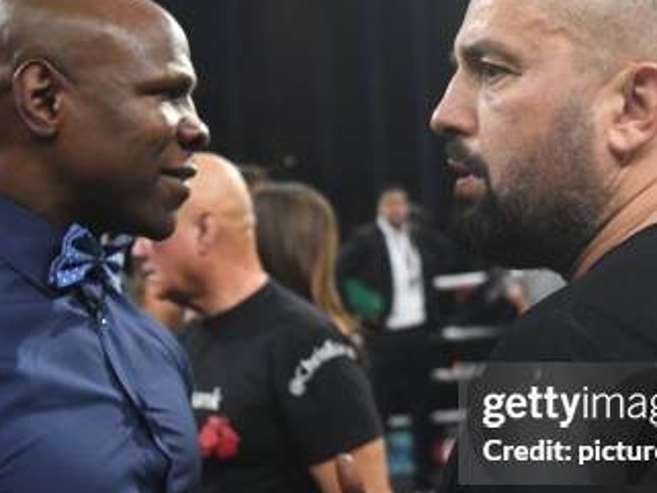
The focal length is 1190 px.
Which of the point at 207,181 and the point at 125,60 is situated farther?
the point at 207,181

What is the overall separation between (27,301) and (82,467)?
0.70 ft

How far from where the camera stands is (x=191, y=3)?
12.7m

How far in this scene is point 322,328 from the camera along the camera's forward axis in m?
2.39

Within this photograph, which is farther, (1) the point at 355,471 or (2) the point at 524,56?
(1) the point at 355,471

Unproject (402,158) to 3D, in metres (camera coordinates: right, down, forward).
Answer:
(0.91, -1.09, 14.78)

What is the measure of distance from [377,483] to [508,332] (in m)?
1.26

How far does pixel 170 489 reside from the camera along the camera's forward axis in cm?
150

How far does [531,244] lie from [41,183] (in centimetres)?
63

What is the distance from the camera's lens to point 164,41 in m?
1.56

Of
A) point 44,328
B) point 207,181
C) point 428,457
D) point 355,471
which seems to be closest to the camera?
point 44,328

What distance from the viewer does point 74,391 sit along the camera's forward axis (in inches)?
55.2

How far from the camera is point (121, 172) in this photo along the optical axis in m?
1.53

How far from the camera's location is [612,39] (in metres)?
1.18

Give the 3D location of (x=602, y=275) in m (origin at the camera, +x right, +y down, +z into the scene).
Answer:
(0.25, 0.03, 1.07)

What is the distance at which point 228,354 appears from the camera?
238 centimetres

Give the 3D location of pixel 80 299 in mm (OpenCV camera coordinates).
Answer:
(-317, 68, 1533)

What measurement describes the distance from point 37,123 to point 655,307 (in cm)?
81

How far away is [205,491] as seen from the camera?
91.5 inches

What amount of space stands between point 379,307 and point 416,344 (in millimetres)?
349

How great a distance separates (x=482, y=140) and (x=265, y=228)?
183 cm

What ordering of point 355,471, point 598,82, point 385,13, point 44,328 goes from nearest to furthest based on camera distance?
point 598,82
point 44,328
point 355,471
point 385,13

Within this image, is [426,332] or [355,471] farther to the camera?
[426,332]
